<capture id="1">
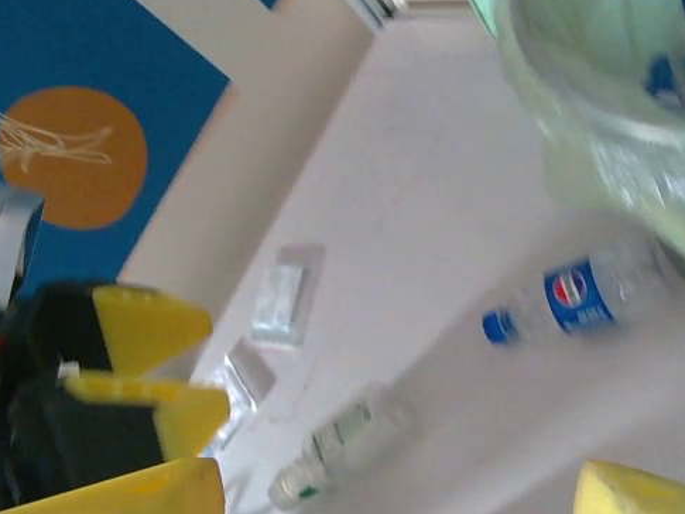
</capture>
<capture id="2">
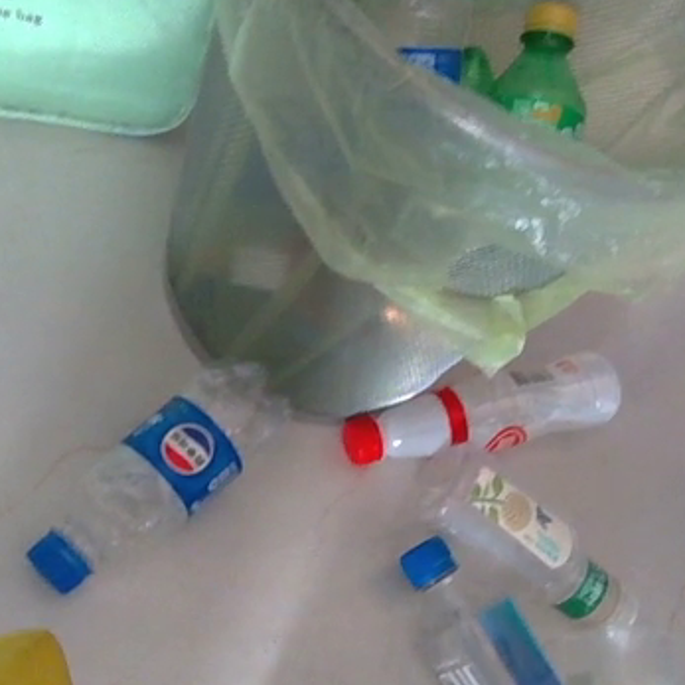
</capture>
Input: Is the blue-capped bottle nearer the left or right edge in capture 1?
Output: right
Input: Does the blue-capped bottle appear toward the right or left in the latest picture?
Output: left
